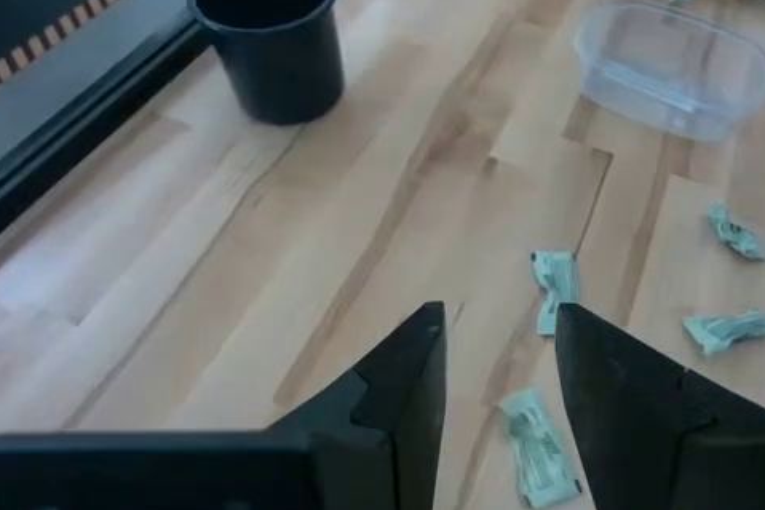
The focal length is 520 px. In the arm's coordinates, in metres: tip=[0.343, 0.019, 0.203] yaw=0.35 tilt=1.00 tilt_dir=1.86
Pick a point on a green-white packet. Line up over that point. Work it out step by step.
Green-white packet: pixel (550, 485)
Going straight down, the gripper lands at: (446, 501)
Error right in the image ~ 0.054 m
Error up in the image ~ 0.007 m
Image right, in the arm's axes = (cos(yaw), sin(yaw)) = (cos(0.35), sin(0.35)) = (0.939, 0.343)
Image up, in the arm's axes = (-sin(yaw), cos(yaw)) = (-0.343, 0.939)
Move = error right * image right + error up * image up = 0.054 * (0.939, 0.343) + 0.007 * (-0.343, 0.939) = (0.048, 0.025) m
New position = tip + move = (0.343, 0.019) + (0.048, 0.025) = (0.391, 0.044) m
Length of the move = sqrt(0.048**2 + 0.025**2) = 0.054 m
Lined up to begin with (within 0.02 m)? 0.054 >= 0.02, so no
